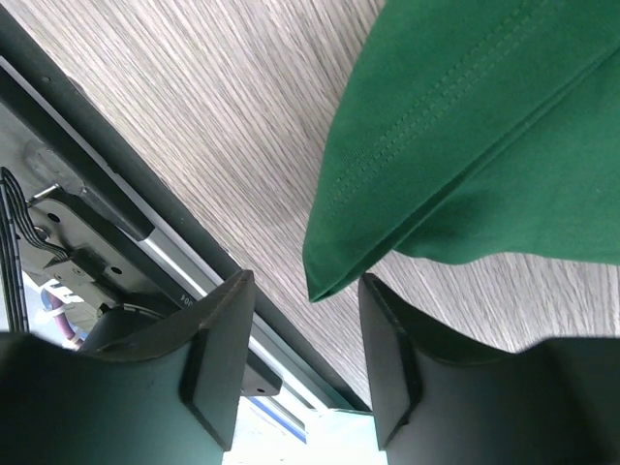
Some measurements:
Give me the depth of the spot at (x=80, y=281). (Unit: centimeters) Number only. 23.2
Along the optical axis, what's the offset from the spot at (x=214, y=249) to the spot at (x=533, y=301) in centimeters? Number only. -4.1
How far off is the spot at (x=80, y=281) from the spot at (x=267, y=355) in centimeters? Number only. 12.8
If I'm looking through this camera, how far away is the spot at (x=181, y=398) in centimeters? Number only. 6.5
